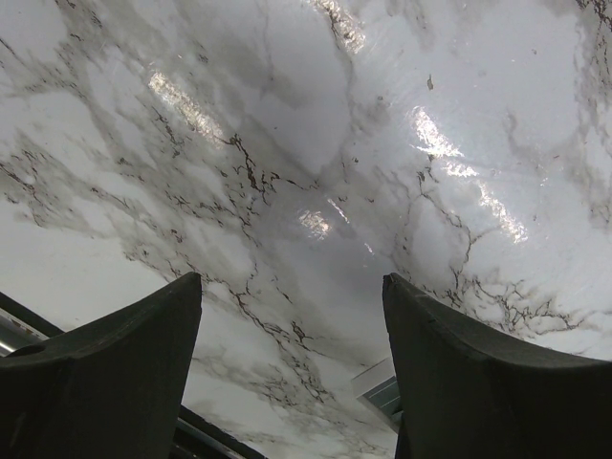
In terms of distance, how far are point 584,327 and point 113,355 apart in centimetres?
25.7

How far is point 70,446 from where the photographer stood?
6.9 centimetres

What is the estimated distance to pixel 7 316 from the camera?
21.7cm

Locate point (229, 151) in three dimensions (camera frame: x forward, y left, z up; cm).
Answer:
(17.5, 3.7, 3.9)

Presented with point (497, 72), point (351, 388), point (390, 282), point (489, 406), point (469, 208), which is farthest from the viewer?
point (351, 388)

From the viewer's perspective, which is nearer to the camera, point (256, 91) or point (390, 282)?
point (390, 282)

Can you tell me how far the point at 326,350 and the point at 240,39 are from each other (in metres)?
0.174

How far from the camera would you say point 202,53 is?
15.6 cm

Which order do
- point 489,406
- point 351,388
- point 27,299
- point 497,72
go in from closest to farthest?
1. point 489,406
2. point 497,72
3. point 27,299
4. point 351,388

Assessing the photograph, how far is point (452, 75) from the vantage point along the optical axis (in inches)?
6.35

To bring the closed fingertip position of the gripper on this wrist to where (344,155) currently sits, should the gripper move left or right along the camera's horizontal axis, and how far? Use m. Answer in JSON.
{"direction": "right", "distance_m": 0.023}

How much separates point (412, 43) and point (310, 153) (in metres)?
0.063

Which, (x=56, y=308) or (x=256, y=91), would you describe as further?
(x=56, y=308)

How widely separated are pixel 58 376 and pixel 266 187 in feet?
0.426

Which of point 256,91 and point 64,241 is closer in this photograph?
point 256,91

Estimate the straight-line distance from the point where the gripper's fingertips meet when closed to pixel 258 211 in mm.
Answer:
53

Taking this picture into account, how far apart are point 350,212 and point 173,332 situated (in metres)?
0.105

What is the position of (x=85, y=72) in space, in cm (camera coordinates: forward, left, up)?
(15.8, 9.5, 6.9)

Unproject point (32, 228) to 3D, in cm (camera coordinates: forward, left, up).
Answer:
(19.1, 14.2, 0.3)

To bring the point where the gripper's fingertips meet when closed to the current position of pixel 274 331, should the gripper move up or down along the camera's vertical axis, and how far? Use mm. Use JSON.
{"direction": "down", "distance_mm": 39}

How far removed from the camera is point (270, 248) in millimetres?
198

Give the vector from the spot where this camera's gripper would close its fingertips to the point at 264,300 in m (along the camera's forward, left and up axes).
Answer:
(0.063, 0.019, -0.019)

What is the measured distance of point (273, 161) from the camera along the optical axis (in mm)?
177

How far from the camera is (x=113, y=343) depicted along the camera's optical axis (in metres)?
0.081

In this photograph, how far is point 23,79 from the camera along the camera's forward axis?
0.523 feet

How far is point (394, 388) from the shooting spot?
0.244 metres

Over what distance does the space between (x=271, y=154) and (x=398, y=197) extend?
0.216 feet
